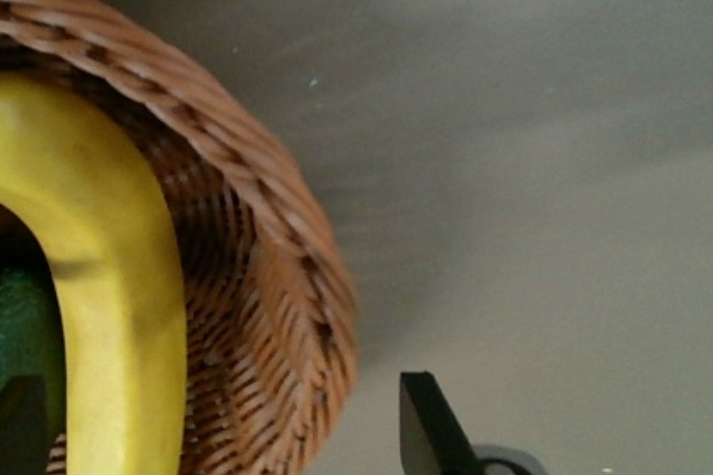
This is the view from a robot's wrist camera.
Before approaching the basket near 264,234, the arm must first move 1.0cm to the right and 3.5cm up.
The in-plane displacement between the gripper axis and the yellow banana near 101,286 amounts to 3.9cm to the left and 1.4cm up.
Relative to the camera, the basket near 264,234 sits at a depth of 17.8cm.
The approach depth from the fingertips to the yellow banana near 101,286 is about 3.9cm.
